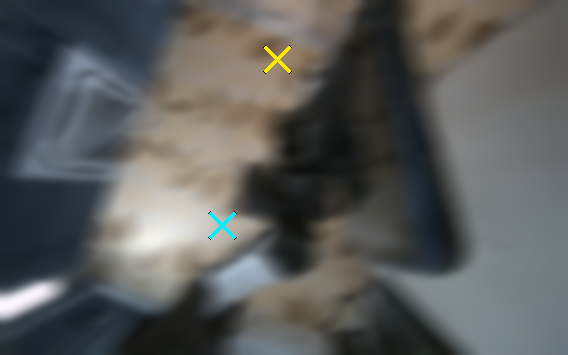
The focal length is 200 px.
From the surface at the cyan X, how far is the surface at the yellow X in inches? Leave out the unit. 23.8
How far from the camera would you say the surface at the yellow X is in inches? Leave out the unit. 29.4
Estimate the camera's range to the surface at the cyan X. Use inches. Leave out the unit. 28.1
